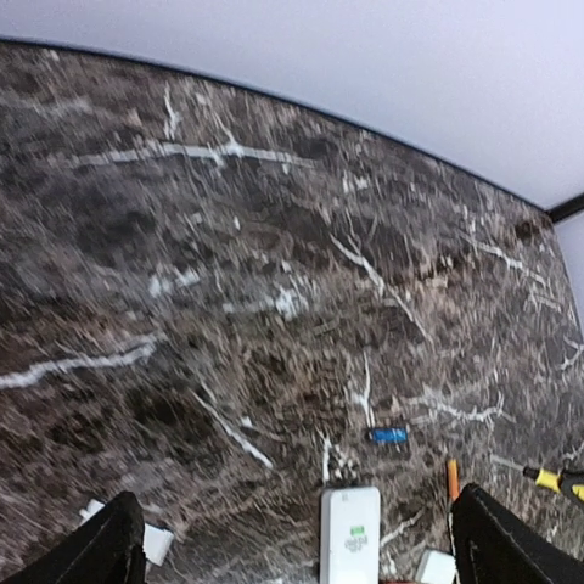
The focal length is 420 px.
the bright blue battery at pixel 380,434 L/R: Right
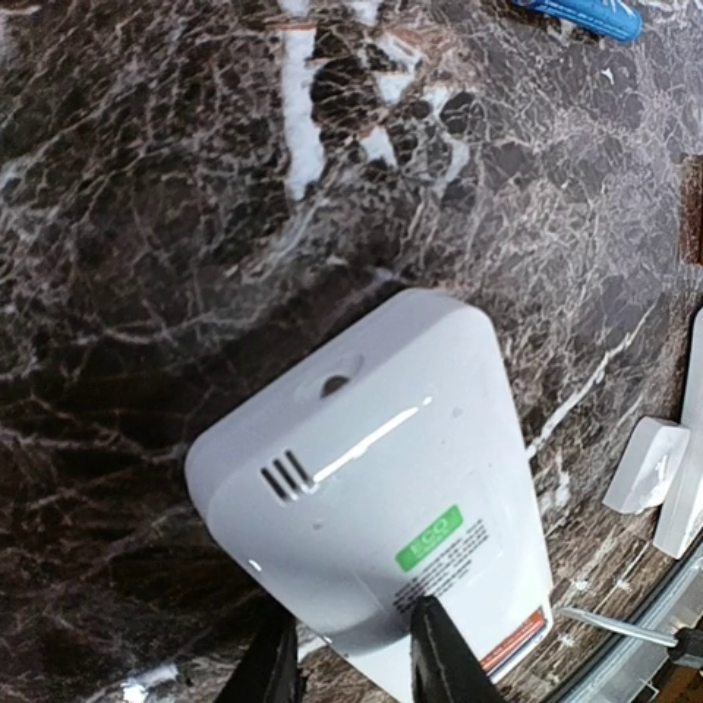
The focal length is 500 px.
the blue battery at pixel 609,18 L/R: Right
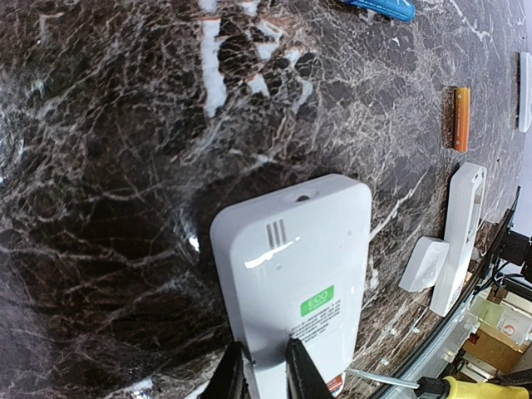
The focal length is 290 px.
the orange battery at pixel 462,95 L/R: Right
